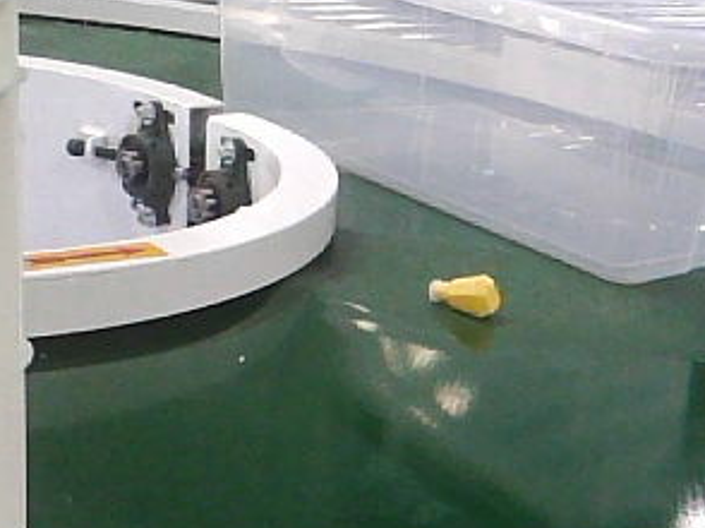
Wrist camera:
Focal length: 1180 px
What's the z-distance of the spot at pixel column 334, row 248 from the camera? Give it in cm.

~80.7 centimetres

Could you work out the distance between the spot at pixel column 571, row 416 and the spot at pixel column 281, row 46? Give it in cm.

~56.7 centimetres

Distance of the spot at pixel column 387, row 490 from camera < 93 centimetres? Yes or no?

Yes

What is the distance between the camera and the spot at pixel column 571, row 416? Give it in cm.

~58.6 centimetres

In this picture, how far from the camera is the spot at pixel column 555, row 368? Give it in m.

~0.643 metres

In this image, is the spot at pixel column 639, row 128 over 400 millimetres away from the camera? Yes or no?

Yes

